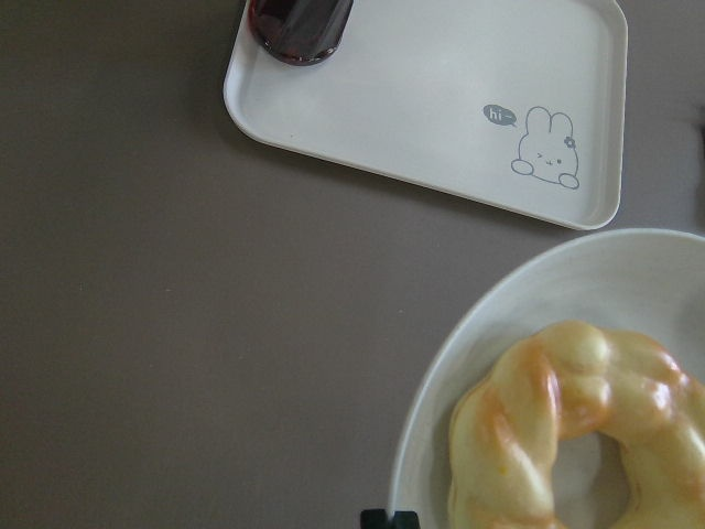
1. What's the camera depth reading for the spot at pixel (221, 413)?
[A] 458 millimetres [B] 309 millimetres
B
2. Give the depth of the spot at pixel (399, 106) relative to the camera.
[A] 379 millimetres [B] 563 millimetres [C] 255 millimetres [D] 171 millimetres
A
3. which one is more distant the spot at pixel (440, 260) or the spot at pixel (571, 395)
[A] the spot at pixel (440, 260) [B] the spot at pixel (571, 395)
A
4. Which is closer to where the photo was taken from, the spot at pixel (562, 105) or the spot at pixel (326, 293)?
[A] the spot at pixel (326, 293) [B] the spot at pixel (562, 105)
A
5. Next, the distance between the spot at pixel (326, 293) and the spot at pixel (562, 105).
[A] 252 millimetres [B] 69 millimetres [C] 132 millimetres
A
